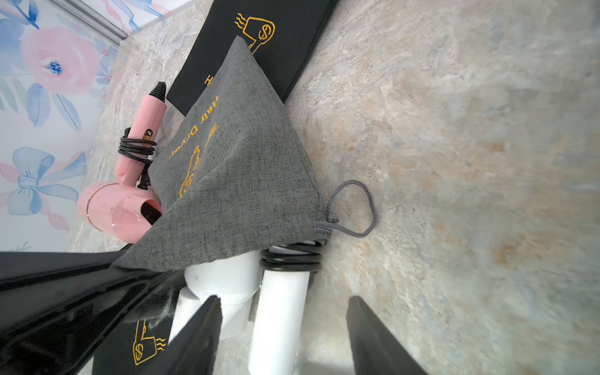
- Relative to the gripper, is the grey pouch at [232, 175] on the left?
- yep
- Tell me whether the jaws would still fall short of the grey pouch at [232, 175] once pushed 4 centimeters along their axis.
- yep
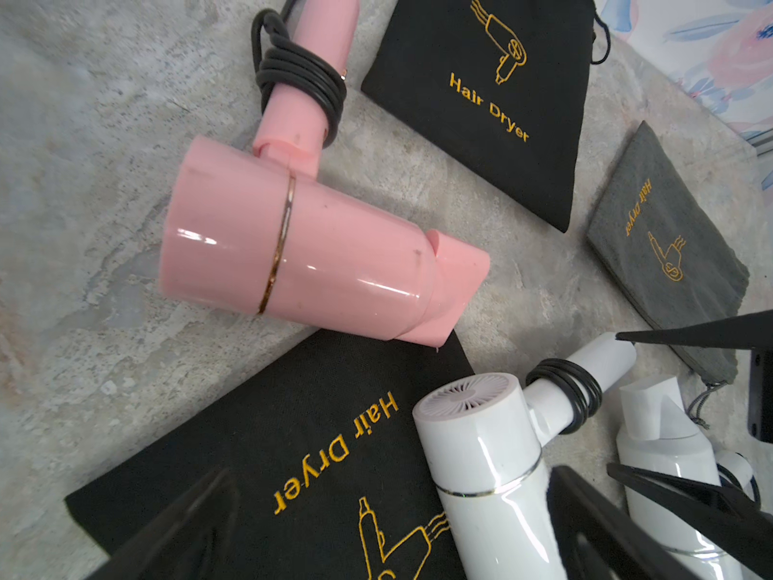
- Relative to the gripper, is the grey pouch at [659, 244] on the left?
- nope
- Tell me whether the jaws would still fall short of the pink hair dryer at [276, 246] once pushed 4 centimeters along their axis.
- yep
